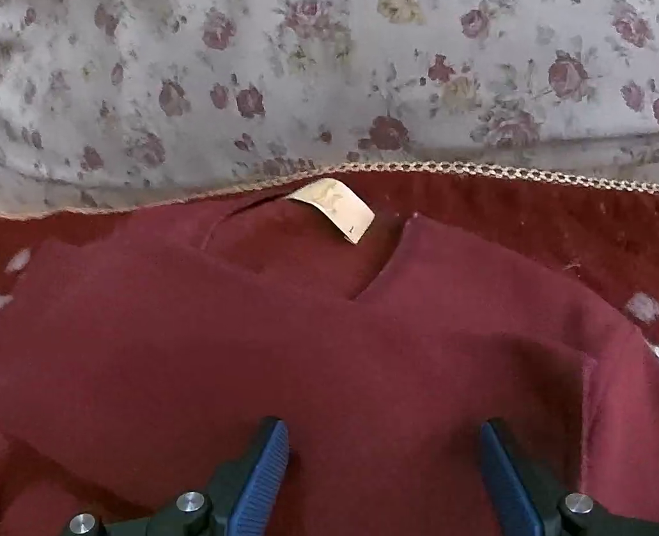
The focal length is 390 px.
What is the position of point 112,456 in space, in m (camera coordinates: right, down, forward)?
(-0.086, 0.067, 0.121)

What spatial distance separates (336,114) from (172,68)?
5.17 inches

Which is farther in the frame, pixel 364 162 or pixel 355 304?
pixel 364 162

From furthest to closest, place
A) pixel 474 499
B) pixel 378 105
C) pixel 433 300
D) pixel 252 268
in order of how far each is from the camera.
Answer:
pixel 378 105 → pixel 252 268 → pixel 433 300 → pixel 474 499

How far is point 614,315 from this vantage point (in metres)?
0.122

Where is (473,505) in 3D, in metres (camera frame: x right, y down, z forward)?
(0.042, 0.070, 0.096)

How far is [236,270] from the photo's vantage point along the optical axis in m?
0.177

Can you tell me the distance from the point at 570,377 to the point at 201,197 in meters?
0.273

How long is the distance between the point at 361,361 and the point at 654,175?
0.225 metres

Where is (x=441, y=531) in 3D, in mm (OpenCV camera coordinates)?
(31, 77, 93)

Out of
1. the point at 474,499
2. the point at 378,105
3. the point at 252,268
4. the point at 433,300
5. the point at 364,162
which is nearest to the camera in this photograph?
the point at 474,499

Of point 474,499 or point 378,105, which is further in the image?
point 378,105

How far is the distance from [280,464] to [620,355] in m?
0.121

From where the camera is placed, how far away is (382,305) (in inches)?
6.36

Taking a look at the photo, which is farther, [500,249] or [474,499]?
[500,249]

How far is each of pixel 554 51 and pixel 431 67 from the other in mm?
75

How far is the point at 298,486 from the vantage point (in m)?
0.111

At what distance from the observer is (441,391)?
124 mm

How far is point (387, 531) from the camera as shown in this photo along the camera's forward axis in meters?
0.096

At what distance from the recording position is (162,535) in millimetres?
60

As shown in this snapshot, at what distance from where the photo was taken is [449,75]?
203 mm

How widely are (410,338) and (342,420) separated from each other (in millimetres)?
40

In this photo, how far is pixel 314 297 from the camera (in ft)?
0.530
